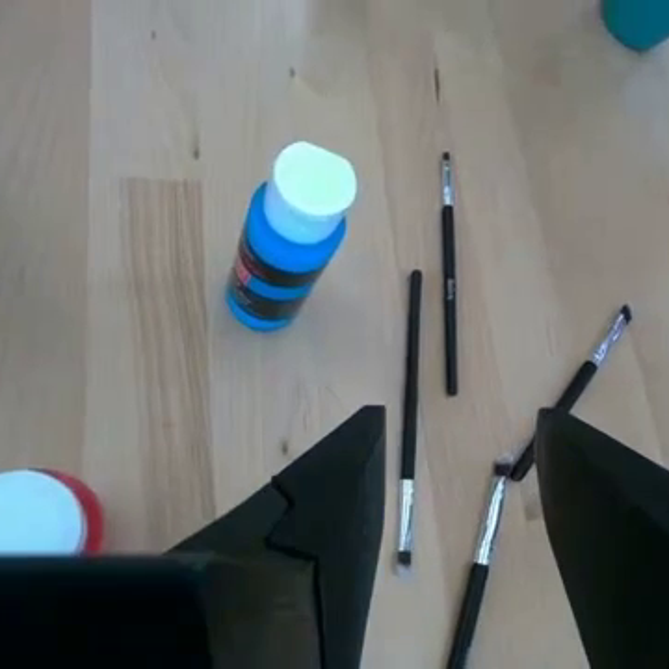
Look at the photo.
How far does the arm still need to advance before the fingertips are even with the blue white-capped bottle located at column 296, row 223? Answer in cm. roughly 9.6 cm
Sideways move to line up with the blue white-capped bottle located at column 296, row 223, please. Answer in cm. left 4.8 cm
